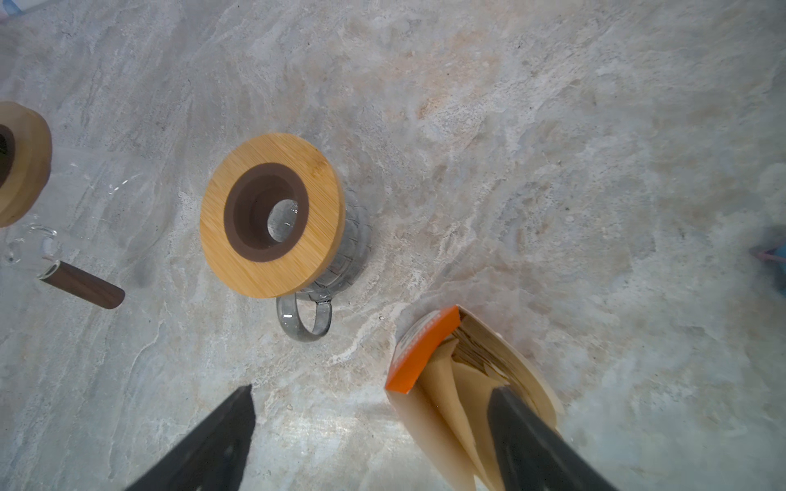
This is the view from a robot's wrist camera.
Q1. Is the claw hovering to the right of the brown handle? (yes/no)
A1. yes

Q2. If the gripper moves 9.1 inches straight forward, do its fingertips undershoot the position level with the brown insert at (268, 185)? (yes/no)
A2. no

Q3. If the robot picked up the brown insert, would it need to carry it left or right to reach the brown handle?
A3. left

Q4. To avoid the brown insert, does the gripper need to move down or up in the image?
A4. down

